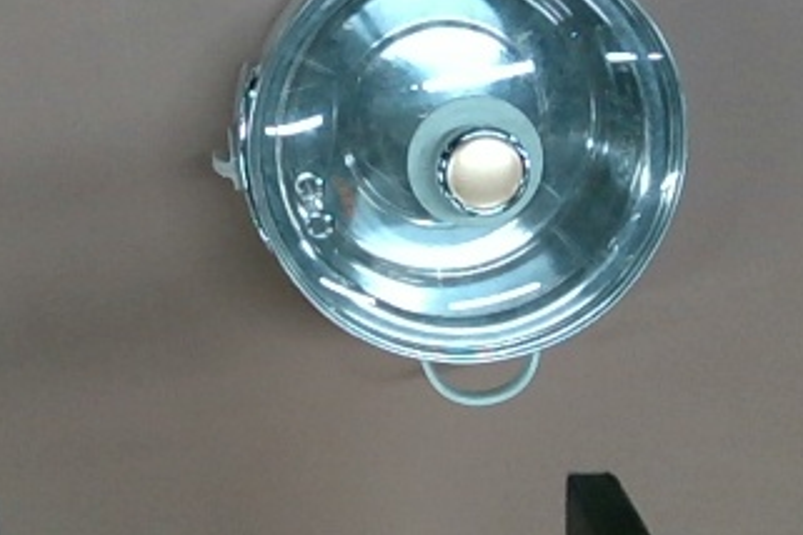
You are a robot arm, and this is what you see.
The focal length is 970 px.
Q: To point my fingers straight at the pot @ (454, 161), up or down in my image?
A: up
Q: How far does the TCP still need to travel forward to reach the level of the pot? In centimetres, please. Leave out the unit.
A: 31.3
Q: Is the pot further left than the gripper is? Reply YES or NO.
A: NO
